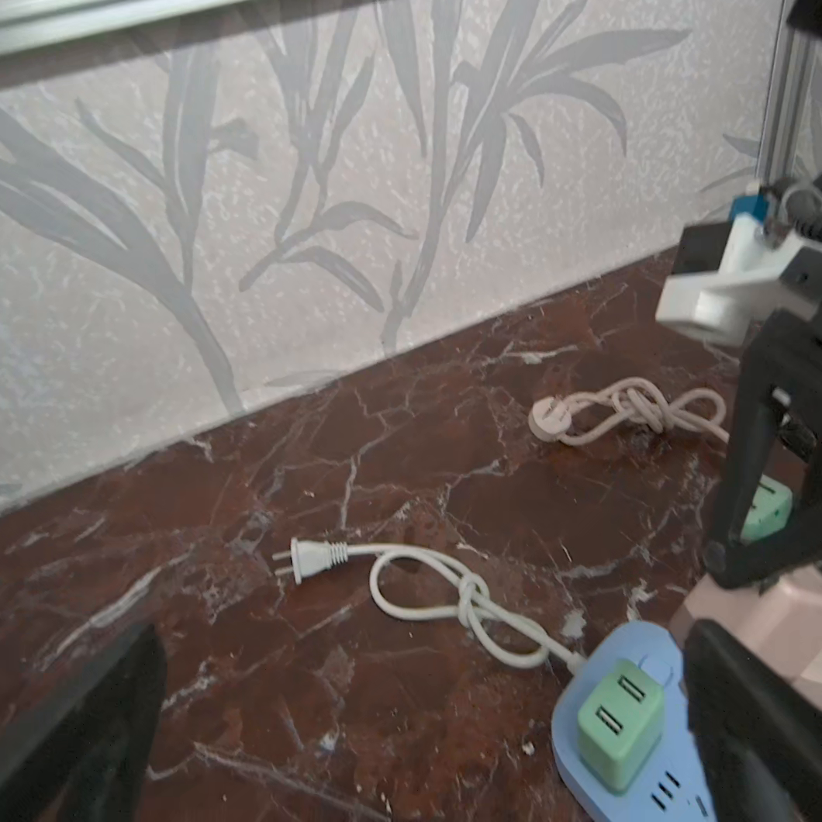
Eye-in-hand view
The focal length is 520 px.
[request] the depth at the blue power strip, in inches?
[reply] approximately 10.1 inches
[request] Give the along-axis distance from the fingertip plane to the plug at x=622, y=713. In inches, please.
[reply] approximately 3.4 inches
[request] Give the two-axis move, ignoring depth, that centers the gripper on the plug at x=622, y=713. In inches, please.
[reply] right: 3.7 inches, down: 6.4 inches
[request] up or down, gripper frame, gripper line to the blue power strip, how far
In inches, please.
[reply] down: 8.1 inches
